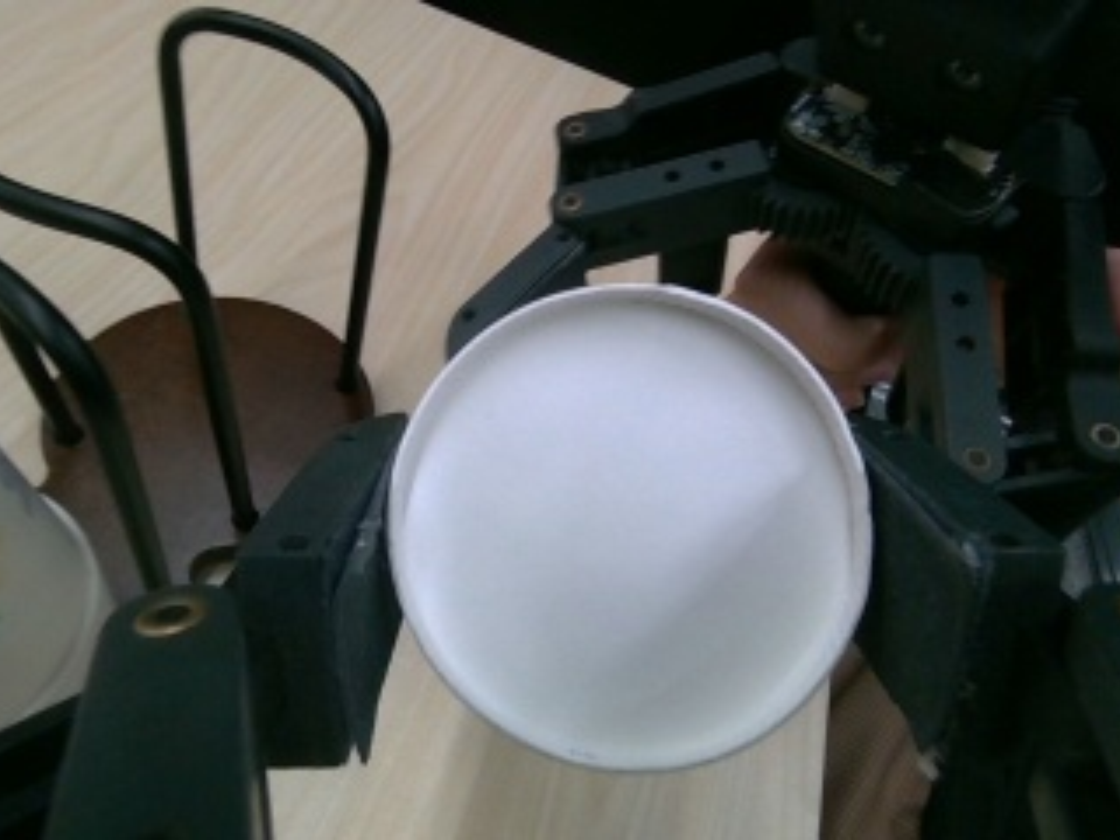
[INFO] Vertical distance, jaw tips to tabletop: 14.9 cm
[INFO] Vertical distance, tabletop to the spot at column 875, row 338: 12.5 cm
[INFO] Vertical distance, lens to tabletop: 23.9 cm
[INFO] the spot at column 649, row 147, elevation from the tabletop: 14.4 cm
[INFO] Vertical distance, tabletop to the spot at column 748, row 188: 15.1 cm
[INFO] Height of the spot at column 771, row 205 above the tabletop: 14.9 cm
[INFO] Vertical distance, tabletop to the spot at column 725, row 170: 15.2 cm
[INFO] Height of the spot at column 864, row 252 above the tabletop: 15.1 cm
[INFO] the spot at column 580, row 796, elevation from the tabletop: 0.0 cm
